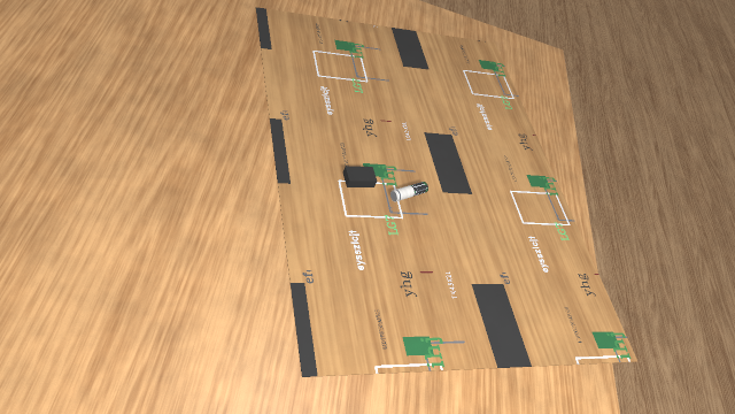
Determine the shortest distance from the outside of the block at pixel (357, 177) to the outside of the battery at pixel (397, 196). 2.1 cm
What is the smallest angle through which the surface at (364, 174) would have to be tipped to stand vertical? 90°
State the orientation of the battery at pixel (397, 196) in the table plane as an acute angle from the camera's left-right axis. 32°
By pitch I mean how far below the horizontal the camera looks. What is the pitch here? 47°
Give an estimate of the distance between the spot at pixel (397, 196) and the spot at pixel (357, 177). 5.3 cm
